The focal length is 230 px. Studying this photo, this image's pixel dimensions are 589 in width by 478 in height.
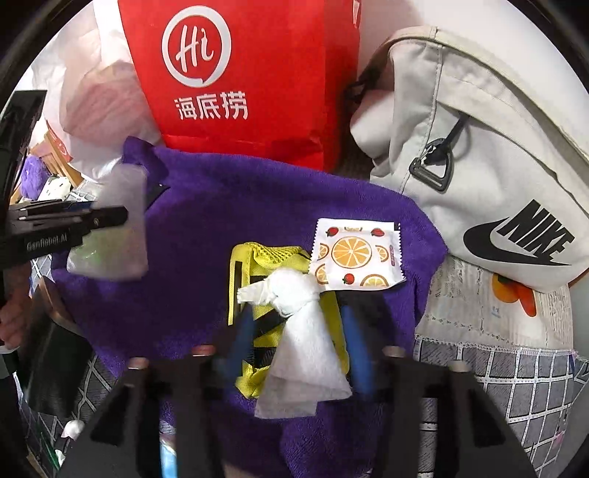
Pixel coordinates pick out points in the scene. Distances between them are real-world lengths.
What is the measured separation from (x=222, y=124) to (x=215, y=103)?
0.91 inches

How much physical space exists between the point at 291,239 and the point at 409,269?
96 mm

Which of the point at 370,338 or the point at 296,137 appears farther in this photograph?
the point at 296,137

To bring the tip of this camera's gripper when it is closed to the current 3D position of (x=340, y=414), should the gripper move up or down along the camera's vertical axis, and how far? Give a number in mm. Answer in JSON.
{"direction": "down", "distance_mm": 61}

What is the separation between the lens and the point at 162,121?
20.5 centimetres

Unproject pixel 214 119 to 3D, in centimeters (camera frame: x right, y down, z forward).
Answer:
(-8.2, -12.6, 18.1)

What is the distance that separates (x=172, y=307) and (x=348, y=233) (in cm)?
14.7

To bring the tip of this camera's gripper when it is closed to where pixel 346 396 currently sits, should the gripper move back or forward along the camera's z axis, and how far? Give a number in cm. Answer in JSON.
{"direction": "back", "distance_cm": 3.7}

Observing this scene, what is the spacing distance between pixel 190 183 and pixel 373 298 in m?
0.224

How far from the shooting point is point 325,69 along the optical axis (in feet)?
0.395

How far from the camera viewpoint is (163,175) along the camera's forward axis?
24.0cm

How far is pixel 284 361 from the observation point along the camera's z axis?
0.332 ft

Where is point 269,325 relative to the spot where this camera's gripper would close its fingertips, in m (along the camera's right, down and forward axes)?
(-0.019, 0.009, 0.000)

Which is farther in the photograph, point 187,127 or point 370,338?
point 187,127

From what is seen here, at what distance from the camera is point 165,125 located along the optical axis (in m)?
0.211

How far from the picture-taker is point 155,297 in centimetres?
16.0

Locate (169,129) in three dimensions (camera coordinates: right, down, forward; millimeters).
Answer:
(-158, -147, 213)

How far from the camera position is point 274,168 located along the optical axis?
19.4 centimetres

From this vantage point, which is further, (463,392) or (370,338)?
(370,338)

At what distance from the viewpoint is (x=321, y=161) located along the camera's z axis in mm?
190

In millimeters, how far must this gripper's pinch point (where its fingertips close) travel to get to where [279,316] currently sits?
13

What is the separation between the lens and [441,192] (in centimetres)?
14.1

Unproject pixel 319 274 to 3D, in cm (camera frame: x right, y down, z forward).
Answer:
(1.2, 1.5, 13.7)

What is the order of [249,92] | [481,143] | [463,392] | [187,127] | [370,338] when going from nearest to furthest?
[463,392] < [370,338] < [481,143] < [249,92] < [187,127]

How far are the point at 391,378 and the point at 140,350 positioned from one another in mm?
175

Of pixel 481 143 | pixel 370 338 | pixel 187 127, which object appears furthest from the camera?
pixel 187 127

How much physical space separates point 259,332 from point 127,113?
12.53 inches
